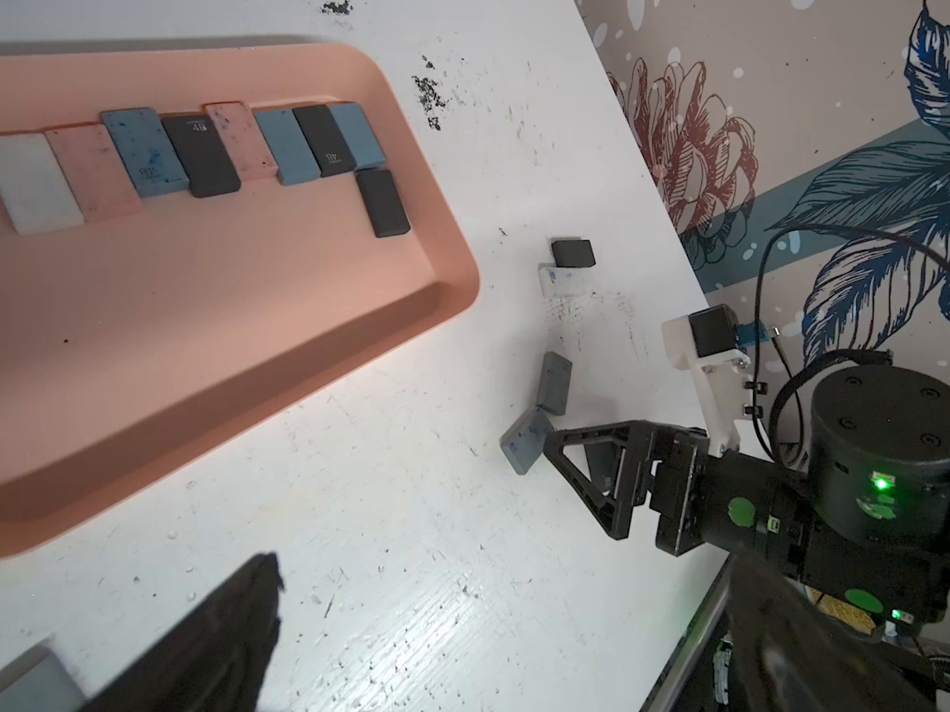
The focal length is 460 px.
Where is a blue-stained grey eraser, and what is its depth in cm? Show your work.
Location: (369, 157)
Opposite edges: (344, 103), (373, 167)
Size in pixels = √((373 − 344)² + (167 − 103)²) = 70 px
Physical size ≈ 4.8 cm
Depth = focal length × physical size ÷ size in pixels = 460 × 4.8 ÷ 70 = 31.5 cm
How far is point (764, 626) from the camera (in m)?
0.08
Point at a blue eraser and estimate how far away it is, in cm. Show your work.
Location: (150, 160)
Opposite edges: (126, 110), (167, 193)
Size in pixels = √((167 − 126)² + (193 − 110)²) = 93 px
Physical size ≈ 4.8 cm
Depth = focal length × physical size ÷ size in pixels = 460 × 4.8 ÷ 93 = 23.7 cm
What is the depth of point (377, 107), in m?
0.33
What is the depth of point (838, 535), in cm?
22.9
